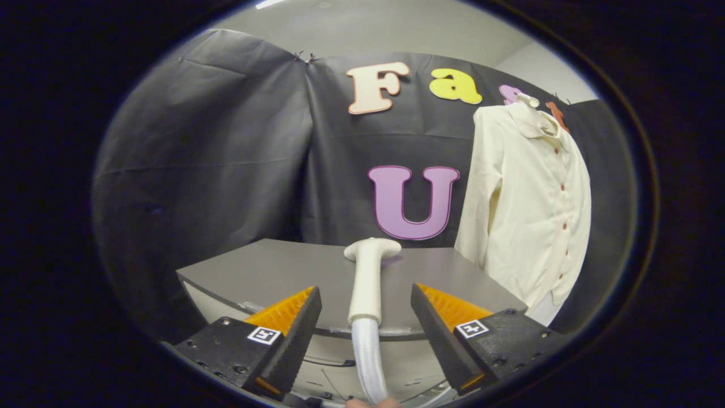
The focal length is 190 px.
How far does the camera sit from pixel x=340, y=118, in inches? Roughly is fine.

24 inches

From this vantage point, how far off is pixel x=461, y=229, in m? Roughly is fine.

0.36 metres

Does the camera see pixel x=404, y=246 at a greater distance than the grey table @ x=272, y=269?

yes

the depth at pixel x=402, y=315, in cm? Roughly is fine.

18 centimetres

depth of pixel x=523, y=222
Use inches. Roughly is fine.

10 inches

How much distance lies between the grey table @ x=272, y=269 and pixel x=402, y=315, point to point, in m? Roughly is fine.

0.25 metres

